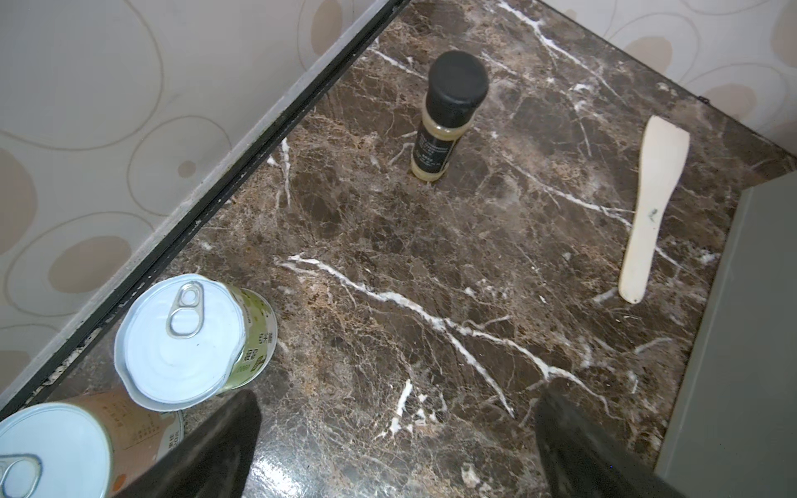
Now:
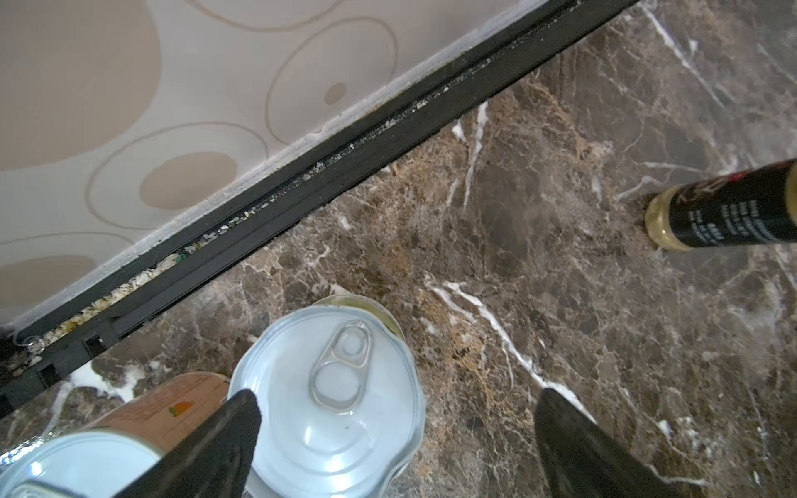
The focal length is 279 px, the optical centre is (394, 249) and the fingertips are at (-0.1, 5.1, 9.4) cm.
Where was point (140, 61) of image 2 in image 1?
[17, 189]
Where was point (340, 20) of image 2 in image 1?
[159, 124]
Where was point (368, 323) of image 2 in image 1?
[198, 281]
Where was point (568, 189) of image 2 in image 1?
[356, 169]
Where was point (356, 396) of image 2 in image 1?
[199, 325]
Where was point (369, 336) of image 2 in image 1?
[199, 288]
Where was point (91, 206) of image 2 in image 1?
[12, 302]
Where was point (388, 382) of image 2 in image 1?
[217, 309]
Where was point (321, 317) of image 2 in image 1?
[167, 287]
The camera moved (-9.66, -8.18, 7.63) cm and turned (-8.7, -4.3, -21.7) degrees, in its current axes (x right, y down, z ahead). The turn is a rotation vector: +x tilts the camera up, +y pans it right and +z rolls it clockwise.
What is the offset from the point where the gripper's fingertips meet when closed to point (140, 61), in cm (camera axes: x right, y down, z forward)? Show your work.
In image 1: (17, 189)
Lens distortion: small, but non-square pixels can throw off triangulation
Estimated depth ≈ 10.9 cm
Right of the camera ≈ -10.0 cm
Down from the camera ≈ -6.9 cm
Offset = (right, down, depth) − fingertips = (-10.0, -6.9, 10.9) − (-0.1, 5.1, 9.4) = (-9.9, -12.0, 1.5) cm
Between the fingers? no
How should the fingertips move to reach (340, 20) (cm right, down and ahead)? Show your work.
In image 1: (159, 124)
Lens distortion: small
Without the rotation = (159, 124) rotated by (8.7, 4.3, 21.7) degrees = (242, -3)
Parallax in x = 242 − 340 = -98 px
Pixels from centre = 242 − 394 = -152 px
Depth = (focal length × move right − pixels from centre × move ahead) ÷ parallax = (279 × (-9.66) − (-152) × 7.63) ÷ (-98) = (-2695.14 − (-1159.76)) ÷ (-98) = -1535.38 ÷ (-98) = 15.7 cm
Right of the camera ≈ -3.0 cm
Down from the camera ≈ -12.1 cm
Offset = (right, down, depth) − fingertips = (-3.0, -12.1, 15.7) − (-0.1, 5.1, 9.4) = (-2.9, -17.2, 6.3) cm
Between the fingers? no
